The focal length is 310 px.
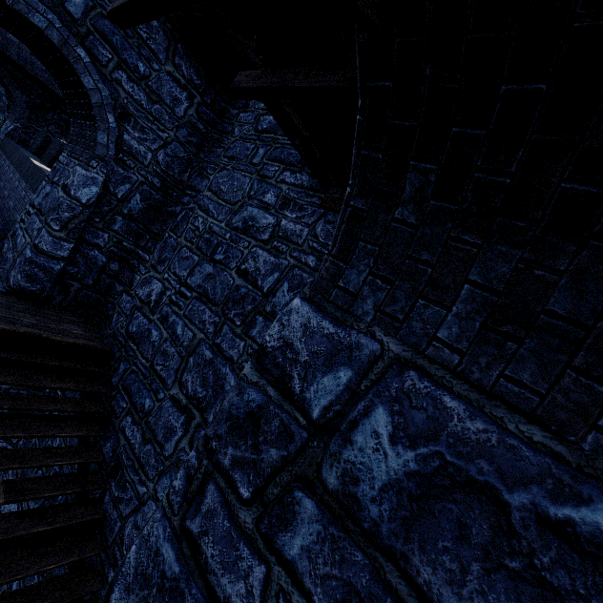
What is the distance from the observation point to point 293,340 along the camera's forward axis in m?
2.05

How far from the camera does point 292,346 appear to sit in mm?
2037

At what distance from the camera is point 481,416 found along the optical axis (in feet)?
4.59

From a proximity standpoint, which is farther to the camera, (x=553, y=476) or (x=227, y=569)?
(x=227, y=569)

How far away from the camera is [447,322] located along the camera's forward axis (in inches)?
62.2

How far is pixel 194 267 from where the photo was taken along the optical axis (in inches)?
222

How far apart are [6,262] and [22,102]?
11.5 meters

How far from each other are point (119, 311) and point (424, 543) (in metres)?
6.76

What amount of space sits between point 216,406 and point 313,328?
291 centimetres

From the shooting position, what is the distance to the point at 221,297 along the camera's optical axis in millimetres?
4980

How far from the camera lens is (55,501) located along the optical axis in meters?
5.35

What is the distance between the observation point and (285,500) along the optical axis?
1715 mm

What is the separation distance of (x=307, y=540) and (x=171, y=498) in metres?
1.09

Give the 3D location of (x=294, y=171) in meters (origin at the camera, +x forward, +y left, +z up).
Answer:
(5.13, 0.12, 2.19)

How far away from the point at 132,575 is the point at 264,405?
1.49 meters

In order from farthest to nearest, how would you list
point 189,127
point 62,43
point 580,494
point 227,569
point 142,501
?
point 189,127 > point 62,43 > point 142,501 > point 227,569 > point 580,494

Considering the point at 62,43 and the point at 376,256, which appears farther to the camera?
the point at 62,43

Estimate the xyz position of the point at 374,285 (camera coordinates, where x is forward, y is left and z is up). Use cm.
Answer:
(186, -44, 10)

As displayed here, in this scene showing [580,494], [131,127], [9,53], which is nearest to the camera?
[580,494]

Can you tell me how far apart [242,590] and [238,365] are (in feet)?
9.18

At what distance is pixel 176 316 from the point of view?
541cm

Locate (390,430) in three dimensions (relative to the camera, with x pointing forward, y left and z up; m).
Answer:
(1.57, -0.46, -0.66)

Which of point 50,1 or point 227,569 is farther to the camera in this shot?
point 50,1
